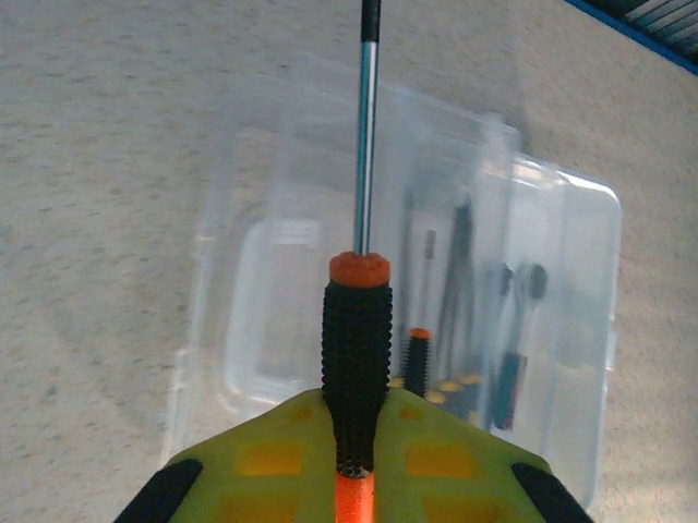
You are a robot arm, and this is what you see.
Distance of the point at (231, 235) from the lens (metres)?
approx. 0.289 m
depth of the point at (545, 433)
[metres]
approx. 0.407 m
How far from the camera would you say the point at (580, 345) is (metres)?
approx. 0.356 m
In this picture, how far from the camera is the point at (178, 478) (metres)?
approx. 0.058 m
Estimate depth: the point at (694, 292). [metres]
approx. 0.512 m
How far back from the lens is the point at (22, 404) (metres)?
approx. 0.241 m
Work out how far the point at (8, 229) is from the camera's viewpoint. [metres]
approx. 0.239 m
